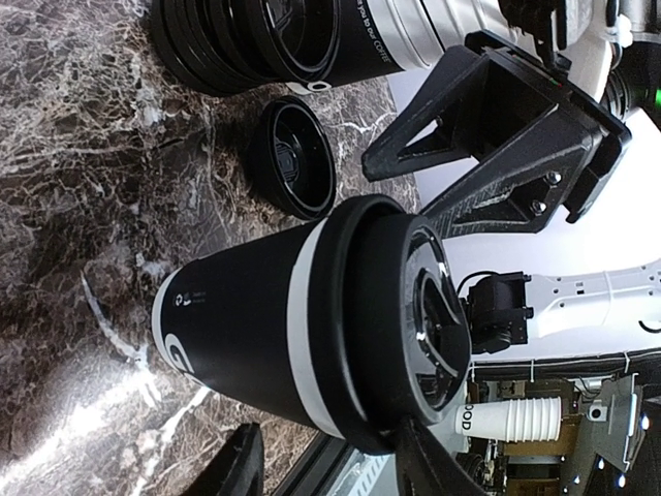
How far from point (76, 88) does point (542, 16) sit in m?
0.199

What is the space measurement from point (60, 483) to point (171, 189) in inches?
6.01

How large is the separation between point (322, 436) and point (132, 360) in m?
0.174

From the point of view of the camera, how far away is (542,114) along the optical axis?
11.7 cm

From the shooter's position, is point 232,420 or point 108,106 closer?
point 108,106

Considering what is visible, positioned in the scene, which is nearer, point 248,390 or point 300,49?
point 248,390

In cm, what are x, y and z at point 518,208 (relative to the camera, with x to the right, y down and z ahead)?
(9.5, -2.0, 15.3)

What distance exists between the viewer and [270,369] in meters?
0.096

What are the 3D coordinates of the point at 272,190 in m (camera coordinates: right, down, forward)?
(-0.031, -0.036, 0.215)

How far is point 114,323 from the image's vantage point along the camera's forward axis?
0.137 m

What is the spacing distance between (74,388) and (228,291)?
0.086 metres

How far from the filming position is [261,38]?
0.126 meters

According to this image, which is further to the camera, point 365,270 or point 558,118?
point 558,118

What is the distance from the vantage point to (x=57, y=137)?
0.391 ft

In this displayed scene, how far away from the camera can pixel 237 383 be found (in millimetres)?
110

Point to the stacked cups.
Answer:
(340, 35)

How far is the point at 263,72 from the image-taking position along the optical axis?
0.153 meters

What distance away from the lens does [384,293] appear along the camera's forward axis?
0.281ft
